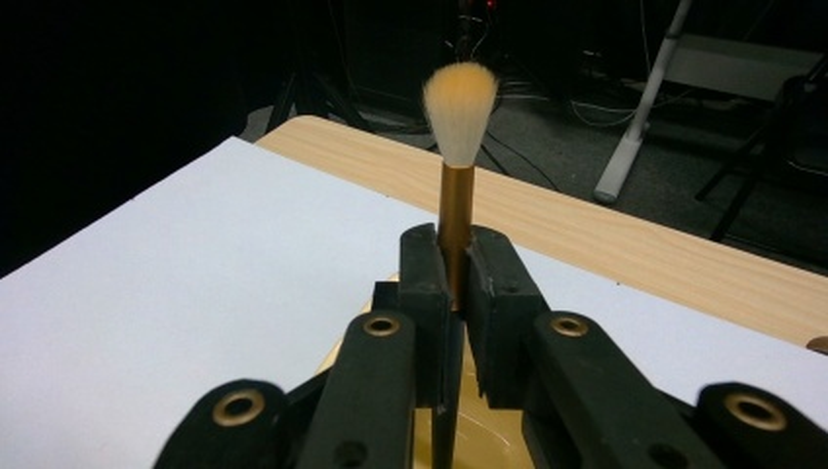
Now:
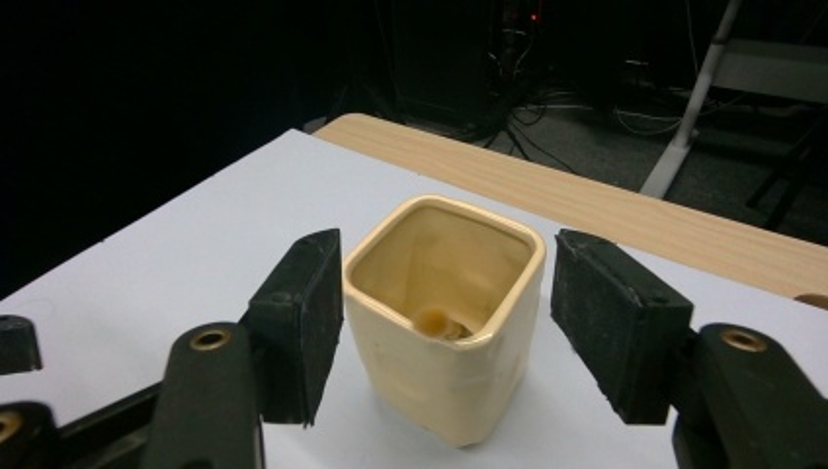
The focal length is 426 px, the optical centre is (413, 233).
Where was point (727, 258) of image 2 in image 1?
[731, 294]
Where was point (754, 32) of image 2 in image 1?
[701, 27]
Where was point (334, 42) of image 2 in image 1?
[280, 25]
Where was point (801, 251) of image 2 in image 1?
[805, 282]
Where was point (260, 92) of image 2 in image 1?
[197, 80]
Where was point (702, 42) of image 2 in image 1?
[654, 35]
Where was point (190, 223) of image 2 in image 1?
[102, 264]
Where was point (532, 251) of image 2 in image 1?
hidden
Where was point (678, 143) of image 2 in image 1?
[632, 136]
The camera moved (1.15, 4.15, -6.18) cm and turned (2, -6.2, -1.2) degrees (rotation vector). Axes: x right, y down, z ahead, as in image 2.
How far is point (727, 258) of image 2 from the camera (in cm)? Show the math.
In image 1: (731, 294)
Lens distortion: small
Without the rotation = (731, 294) rotated by (-2, 6.2, 1.2) degrees = (810, 324)
Shift in x = 810 - 727 = 83 px
Pixels from centre = 810 - 413 = 397 px
Depth = (focal length * move right - pixels from centre * move ahead) / shift = (426 * 1.15 - 397 * (-6.18)) / 83 = (489.9 - (-2453.46)) / 83 = 2943.36 / 83 = 35.5 cm
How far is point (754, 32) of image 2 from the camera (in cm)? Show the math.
In image 1: (701, 27)
Lens distortion: small
Without the rotation = (701, 27) rotated by (-2, 6.2, 1.2) degrees = (773, 35)
Shift in x = 773 - 754 = 19 px
Pixels from centre = 773 - 413 = 360 px
Depth = (focal length * move right - pixels from centre * move ahead) / shift = (426 * 1.15 - 360 * (-6.18)) / 19 = (489.9 - (-2224.8)) / 19 = 2714.7 / 19 = 142.9 cm
